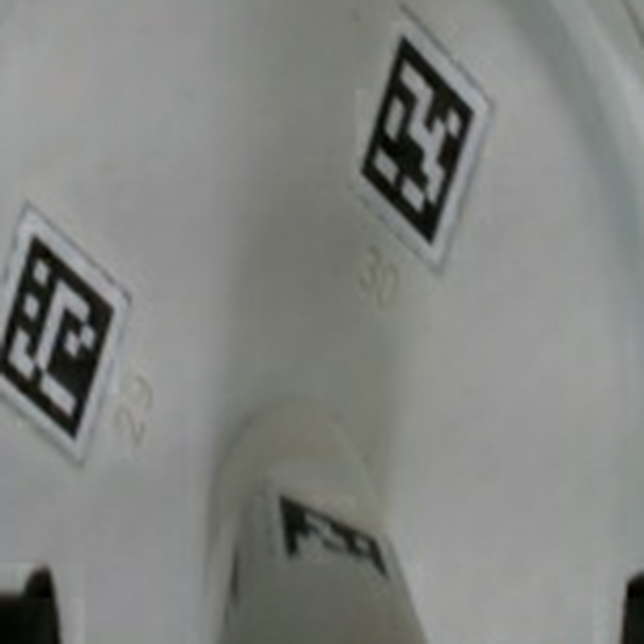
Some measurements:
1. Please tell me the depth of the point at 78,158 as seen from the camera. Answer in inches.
5.9 inches.
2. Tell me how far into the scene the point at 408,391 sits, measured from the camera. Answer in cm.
16.6 centimetres.
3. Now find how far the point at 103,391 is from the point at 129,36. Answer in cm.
4.7 centimetres.
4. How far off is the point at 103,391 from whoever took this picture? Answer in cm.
15.7 centimetres.
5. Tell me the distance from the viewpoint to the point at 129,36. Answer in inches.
5.9 inches.
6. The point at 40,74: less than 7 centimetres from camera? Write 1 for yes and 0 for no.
0
